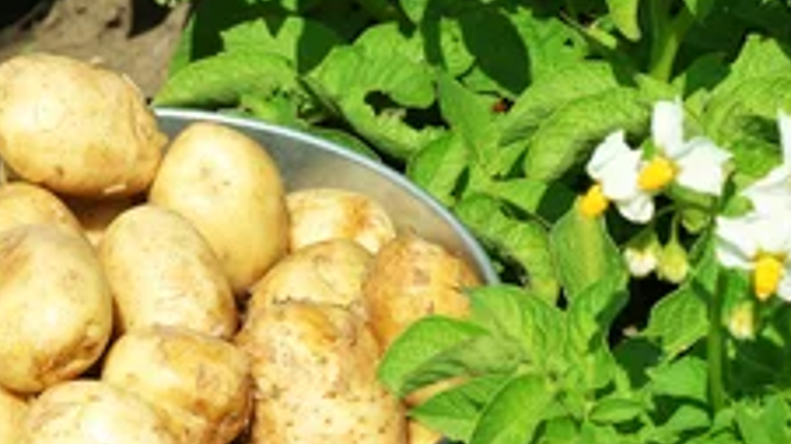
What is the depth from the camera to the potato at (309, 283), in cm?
281.2
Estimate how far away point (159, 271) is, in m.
2.734
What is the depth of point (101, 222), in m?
2.967
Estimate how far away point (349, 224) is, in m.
2.910
